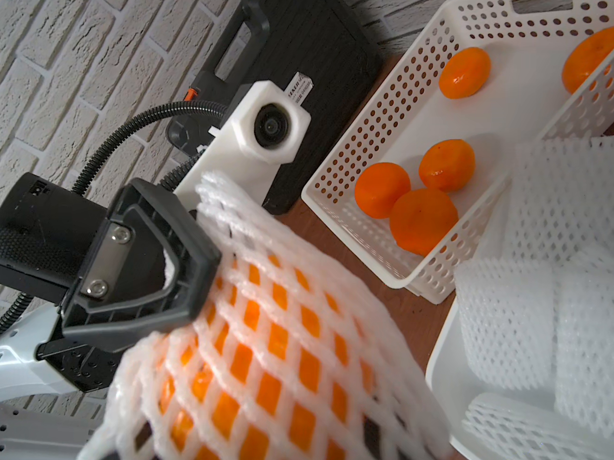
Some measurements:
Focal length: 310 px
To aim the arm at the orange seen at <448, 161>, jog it 208 millimeters to the right and 1 millimeter up.
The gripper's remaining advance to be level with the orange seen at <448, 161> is 303 millimeters.
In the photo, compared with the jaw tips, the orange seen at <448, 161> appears higher.
